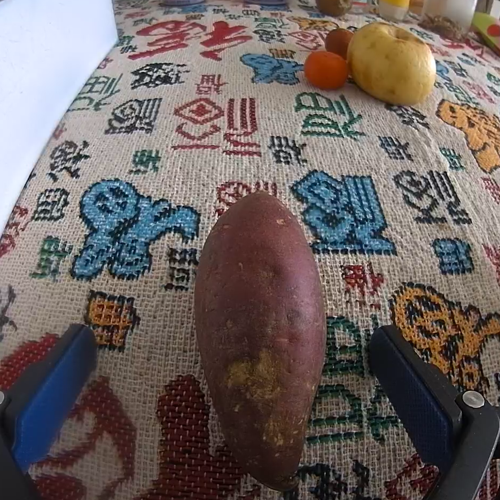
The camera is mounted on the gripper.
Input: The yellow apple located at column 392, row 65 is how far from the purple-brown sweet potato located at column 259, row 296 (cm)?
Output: Approx. 18.7 cm.
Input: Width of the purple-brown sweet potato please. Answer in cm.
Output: Approx. 3.5 cm.
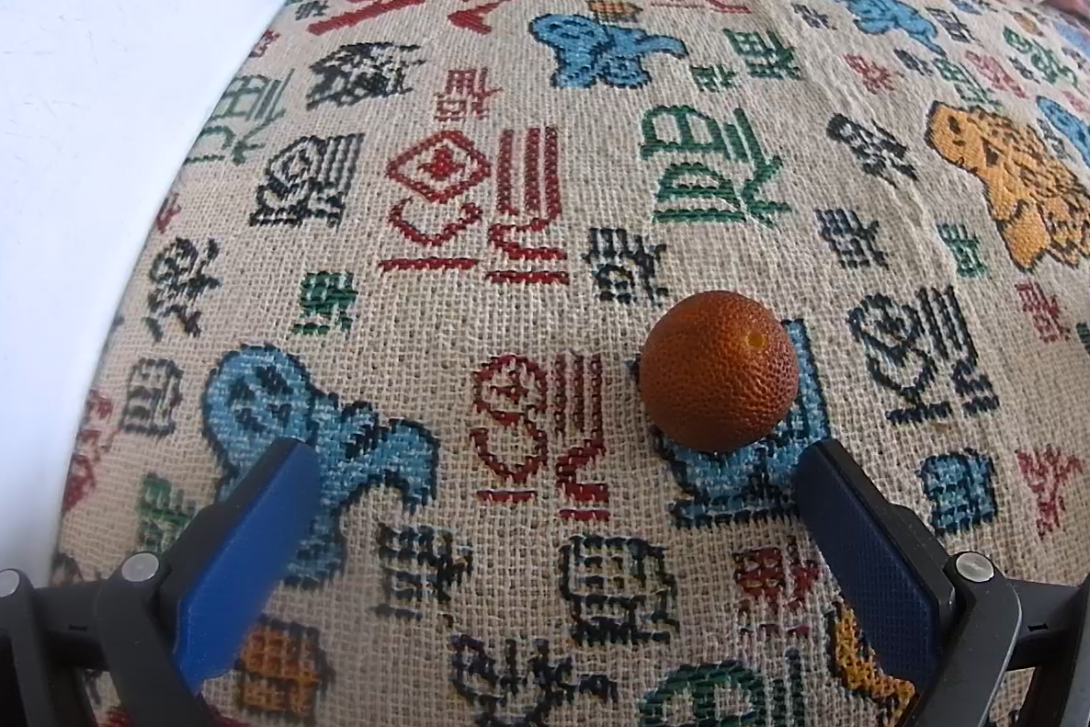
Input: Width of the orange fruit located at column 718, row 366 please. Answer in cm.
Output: Approx. 3.1 cm.
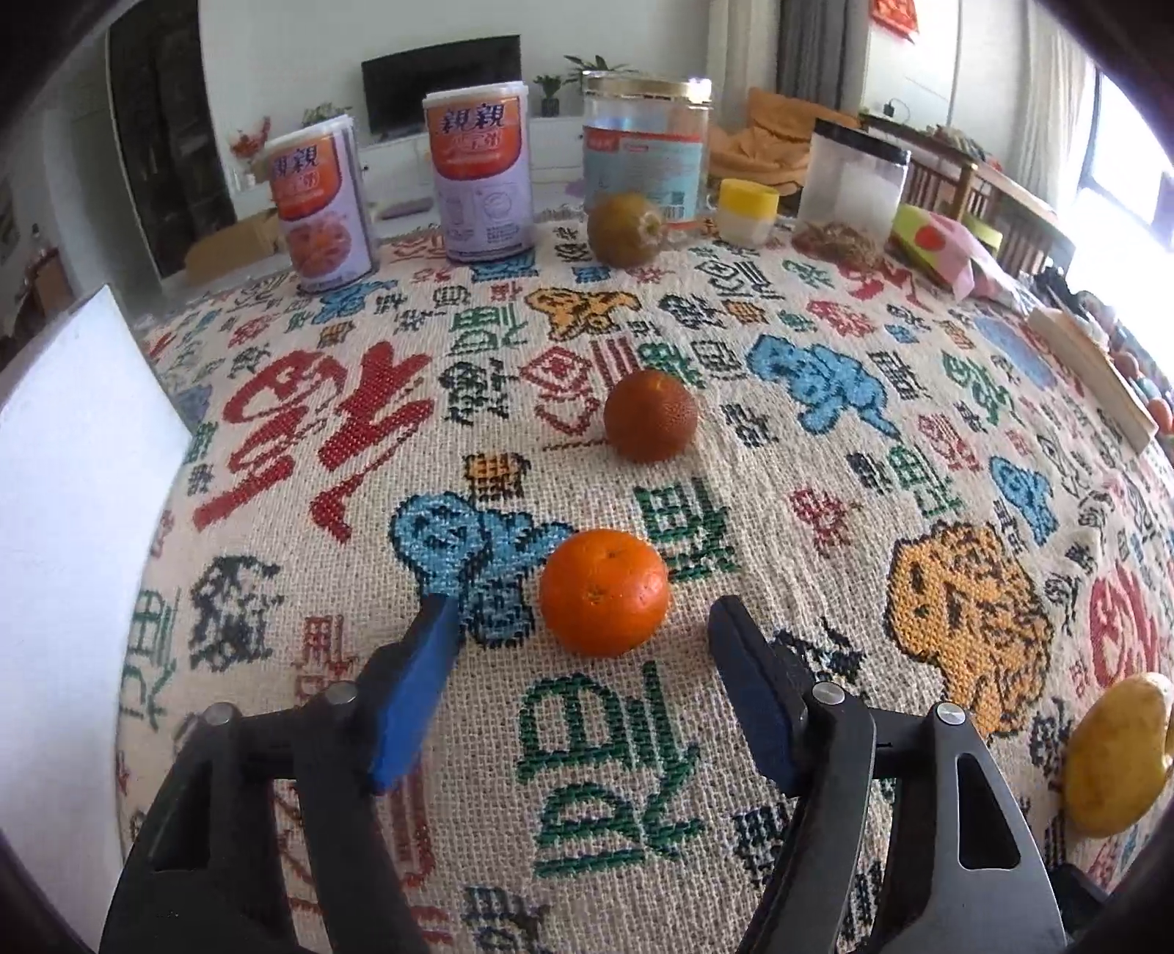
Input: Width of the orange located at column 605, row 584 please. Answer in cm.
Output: Approx. 3.1 cm.
